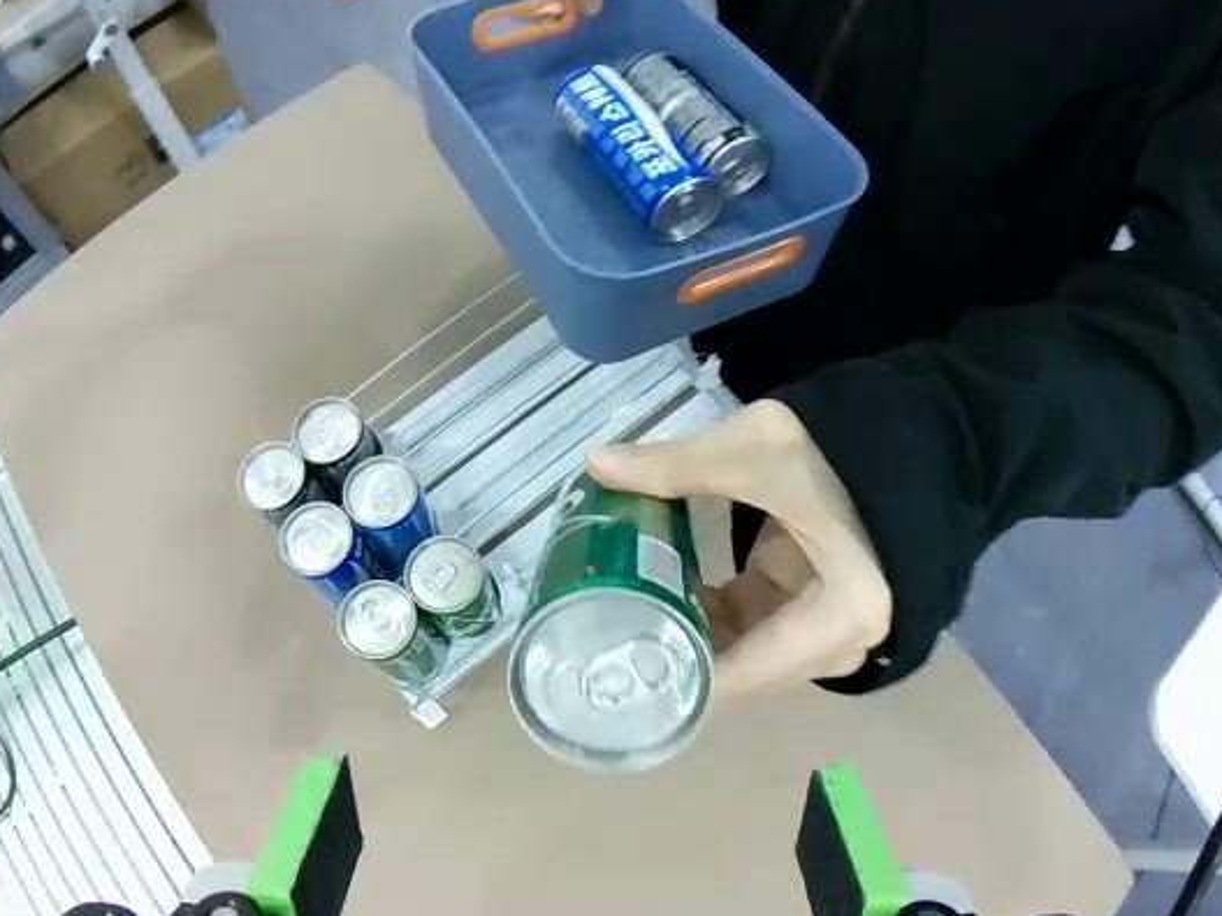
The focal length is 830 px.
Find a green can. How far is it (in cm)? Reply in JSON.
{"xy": [383, 627], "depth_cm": 52.8}
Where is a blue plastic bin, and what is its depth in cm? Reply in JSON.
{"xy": [620, 291], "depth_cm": 41.0}
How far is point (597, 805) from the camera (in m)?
0.626
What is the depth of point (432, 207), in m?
0.796
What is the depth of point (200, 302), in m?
0.777
